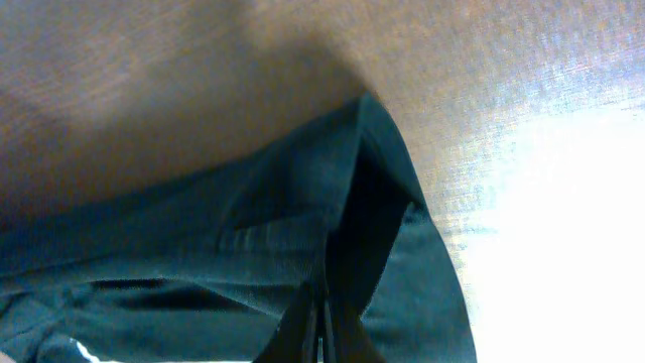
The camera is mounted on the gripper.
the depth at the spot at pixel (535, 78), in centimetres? 16.8 cm
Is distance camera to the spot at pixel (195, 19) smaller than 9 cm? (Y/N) N
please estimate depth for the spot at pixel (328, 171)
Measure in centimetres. 21.5 cm
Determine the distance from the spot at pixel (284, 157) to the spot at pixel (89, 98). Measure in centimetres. 17.9 cm
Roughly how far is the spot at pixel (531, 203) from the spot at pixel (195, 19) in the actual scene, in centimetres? 24.0 cm
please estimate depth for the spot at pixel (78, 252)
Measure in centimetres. 30.3 cm
